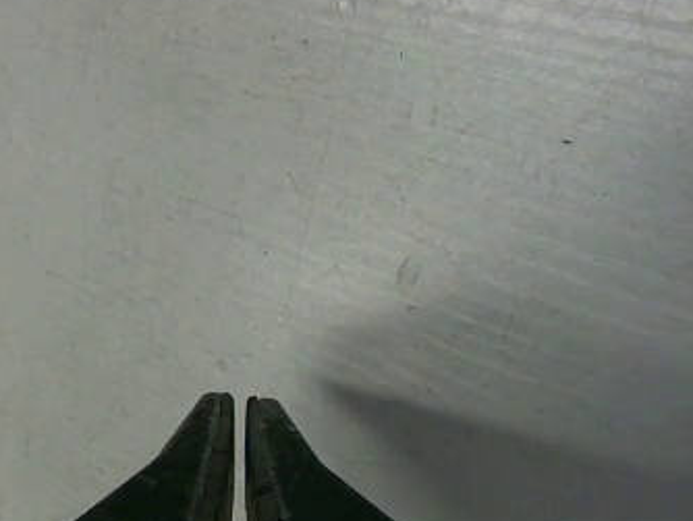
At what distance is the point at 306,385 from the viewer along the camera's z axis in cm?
16.5

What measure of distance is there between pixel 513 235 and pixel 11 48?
124 mm

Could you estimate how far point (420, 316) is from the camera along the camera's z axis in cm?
15.3

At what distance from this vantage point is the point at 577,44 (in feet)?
0.444

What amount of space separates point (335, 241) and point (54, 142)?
7.5 cm

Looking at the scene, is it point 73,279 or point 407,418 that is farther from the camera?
point 73,279

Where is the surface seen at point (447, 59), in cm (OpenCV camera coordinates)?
(1.7, -3.4, 14.4)

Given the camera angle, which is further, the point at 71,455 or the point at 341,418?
the point at 71,455

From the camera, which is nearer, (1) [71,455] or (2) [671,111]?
(2) [671,111]

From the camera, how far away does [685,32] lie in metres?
0.129

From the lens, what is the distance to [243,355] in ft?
0.561

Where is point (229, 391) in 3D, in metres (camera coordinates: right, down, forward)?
(-0.025, 0.028, 0.174)

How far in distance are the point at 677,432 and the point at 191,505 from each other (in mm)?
85

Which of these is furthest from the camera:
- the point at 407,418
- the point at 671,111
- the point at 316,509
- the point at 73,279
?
the point at 73,279

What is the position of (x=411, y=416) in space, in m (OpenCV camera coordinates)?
(0.012, 0.030, 0.157)

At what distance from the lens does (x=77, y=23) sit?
17.7 centimetres

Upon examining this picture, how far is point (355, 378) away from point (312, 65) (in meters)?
0.060

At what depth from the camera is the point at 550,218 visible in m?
0.141

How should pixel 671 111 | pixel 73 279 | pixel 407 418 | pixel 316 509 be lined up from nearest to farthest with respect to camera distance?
pixel 316 509, pixel 671 111, pixel 407 418, pixel 73 279

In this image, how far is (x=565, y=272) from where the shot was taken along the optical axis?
141 millimetres

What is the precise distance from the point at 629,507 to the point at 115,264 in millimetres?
115

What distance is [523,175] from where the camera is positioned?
0.465 ft

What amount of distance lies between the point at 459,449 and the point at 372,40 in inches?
2.99
